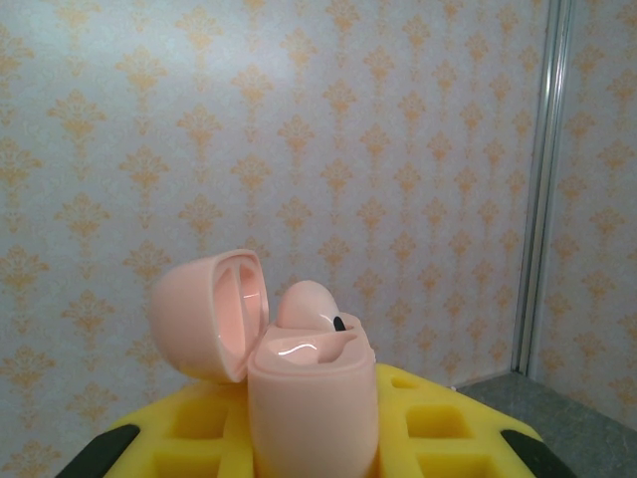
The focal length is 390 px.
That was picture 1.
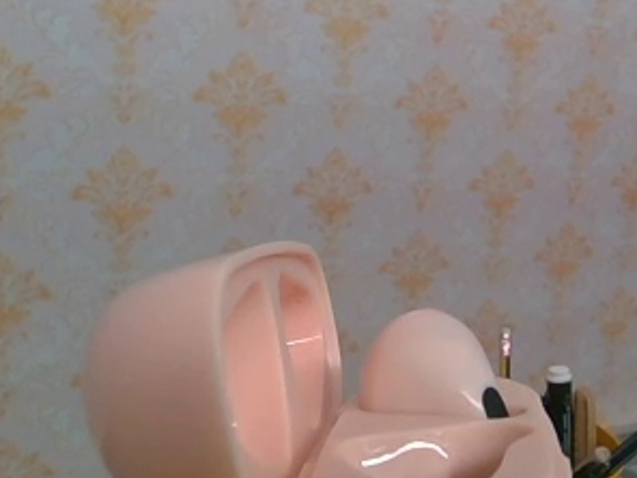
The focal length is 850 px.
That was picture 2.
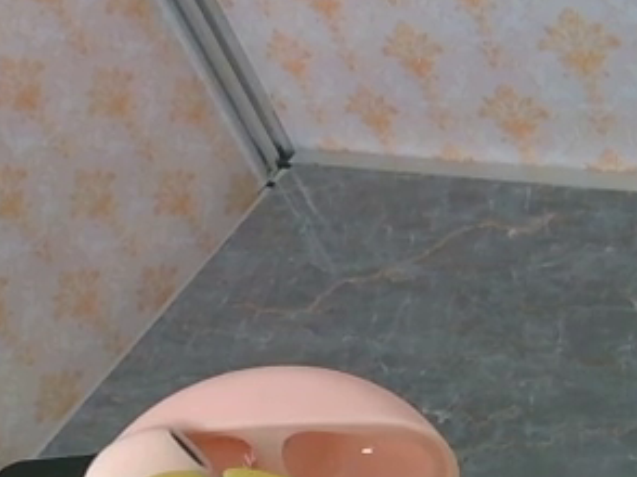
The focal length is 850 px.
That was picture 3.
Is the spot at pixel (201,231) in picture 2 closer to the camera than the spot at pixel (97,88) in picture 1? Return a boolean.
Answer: false
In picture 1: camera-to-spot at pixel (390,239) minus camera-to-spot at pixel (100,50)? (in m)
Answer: ~0.229 m
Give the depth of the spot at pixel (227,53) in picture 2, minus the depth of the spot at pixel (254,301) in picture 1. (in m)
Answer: 0.461 m
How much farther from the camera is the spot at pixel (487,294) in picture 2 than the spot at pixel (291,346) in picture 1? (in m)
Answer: 0.612 m
